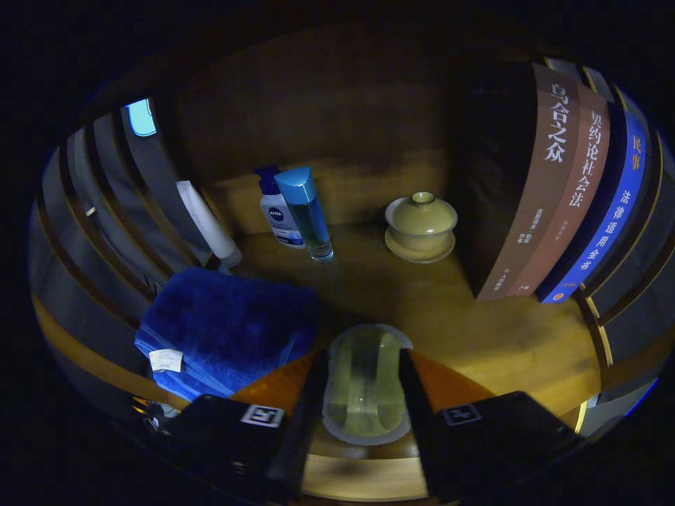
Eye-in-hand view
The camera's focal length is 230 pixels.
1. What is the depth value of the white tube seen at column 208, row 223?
28 centimeters
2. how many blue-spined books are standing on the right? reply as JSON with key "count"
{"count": 1}
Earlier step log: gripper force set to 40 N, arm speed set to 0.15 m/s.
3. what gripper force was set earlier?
The gripper force was set to 40 N.
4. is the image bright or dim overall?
Dim, with dark edges
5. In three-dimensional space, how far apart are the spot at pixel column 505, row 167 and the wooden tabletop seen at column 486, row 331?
18 centimeters
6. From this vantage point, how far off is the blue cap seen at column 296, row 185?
21 centimeters
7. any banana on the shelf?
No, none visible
